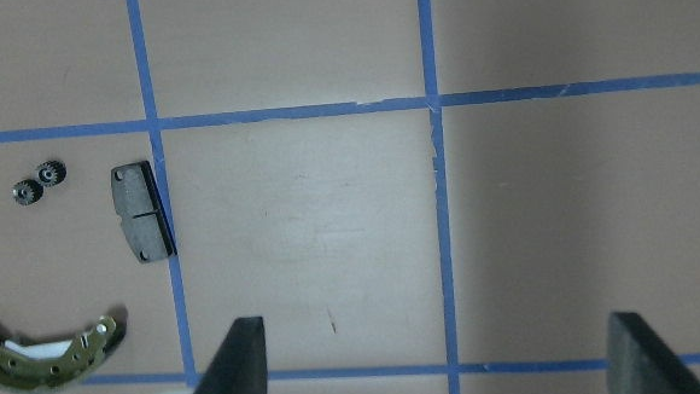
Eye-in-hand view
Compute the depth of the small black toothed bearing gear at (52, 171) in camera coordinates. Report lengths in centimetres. 48 cm.
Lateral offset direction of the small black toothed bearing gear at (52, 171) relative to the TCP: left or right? Left.
